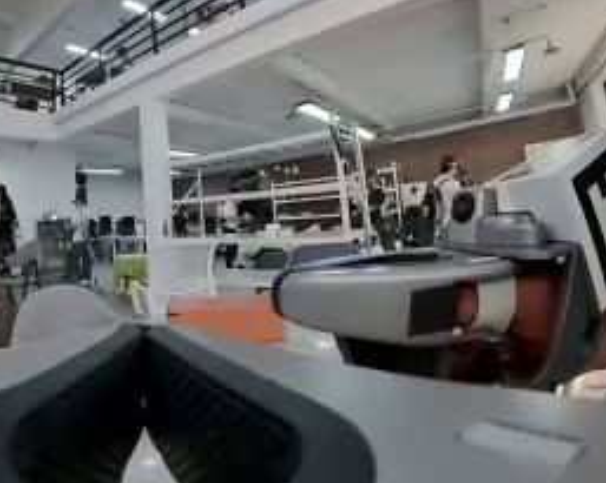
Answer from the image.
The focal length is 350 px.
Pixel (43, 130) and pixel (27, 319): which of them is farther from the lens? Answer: pixel (43, 130)
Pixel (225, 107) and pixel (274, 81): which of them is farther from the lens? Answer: pixel (225, 107)
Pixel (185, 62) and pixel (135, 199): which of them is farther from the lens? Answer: pixel (135, 199)
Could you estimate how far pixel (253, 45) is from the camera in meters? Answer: 2.89 m
